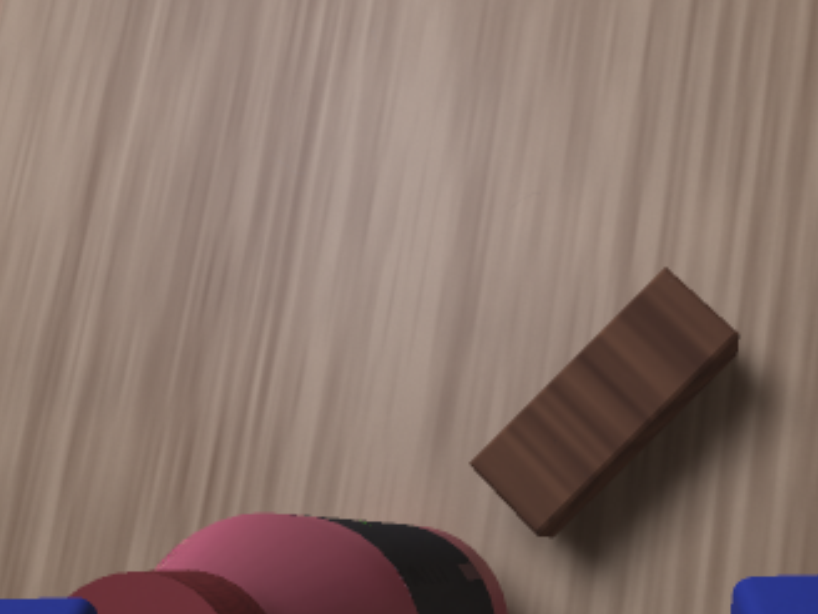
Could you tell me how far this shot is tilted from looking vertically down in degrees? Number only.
21
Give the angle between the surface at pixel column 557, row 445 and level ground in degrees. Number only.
0
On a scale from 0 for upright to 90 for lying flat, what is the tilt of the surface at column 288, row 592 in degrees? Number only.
24
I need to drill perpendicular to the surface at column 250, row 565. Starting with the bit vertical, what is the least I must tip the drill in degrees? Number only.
67
